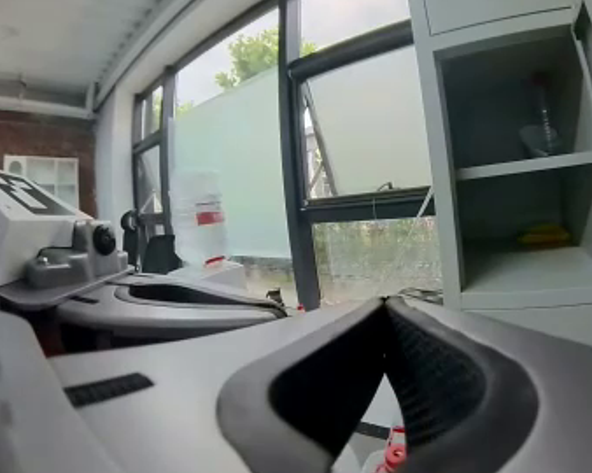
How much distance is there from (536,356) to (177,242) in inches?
57.14

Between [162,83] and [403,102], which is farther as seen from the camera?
[162,83]

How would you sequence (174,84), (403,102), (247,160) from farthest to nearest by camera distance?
(174,84) → (247,160) → (403,102)

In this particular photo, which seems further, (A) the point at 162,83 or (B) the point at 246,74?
(A) the point at 162,83

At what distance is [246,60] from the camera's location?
1719mm

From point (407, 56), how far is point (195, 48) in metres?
2.058

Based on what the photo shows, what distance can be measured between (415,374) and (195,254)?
1.358 meters

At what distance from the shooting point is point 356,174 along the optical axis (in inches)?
54.46

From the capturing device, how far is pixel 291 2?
4.315 feet

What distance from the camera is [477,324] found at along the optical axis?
0.246ft

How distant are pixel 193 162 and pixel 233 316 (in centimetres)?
239.6

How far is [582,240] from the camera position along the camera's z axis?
0.356m

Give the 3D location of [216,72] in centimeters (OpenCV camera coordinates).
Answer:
(-73.6, -127.6, 197.9)

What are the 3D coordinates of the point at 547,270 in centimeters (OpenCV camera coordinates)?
(42.9, 9.2, 34.0)

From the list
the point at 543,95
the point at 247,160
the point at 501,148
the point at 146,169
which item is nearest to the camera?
the point at 543,95

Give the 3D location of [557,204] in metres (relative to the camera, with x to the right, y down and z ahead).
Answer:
(0.704, -0.046, 0.493)

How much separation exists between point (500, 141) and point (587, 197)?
29.9 cm

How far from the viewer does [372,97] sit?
1.201 m

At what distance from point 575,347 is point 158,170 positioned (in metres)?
3.253

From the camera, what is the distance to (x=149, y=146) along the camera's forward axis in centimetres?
286.8

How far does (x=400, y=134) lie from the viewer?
3.790 feet

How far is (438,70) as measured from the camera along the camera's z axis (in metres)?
0.335

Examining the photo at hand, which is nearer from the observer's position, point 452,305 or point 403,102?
point 452,305
